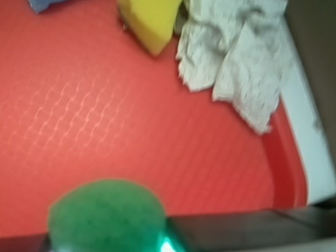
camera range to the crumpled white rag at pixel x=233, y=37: 21.0 cm.
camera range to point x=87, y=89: 20.8 cm.
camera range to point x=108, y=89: 21.2 cm.
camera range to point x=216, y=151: 22.7 cm.
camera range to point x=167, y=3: 19.5 cm.
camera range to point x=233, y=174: 22.8 cm.
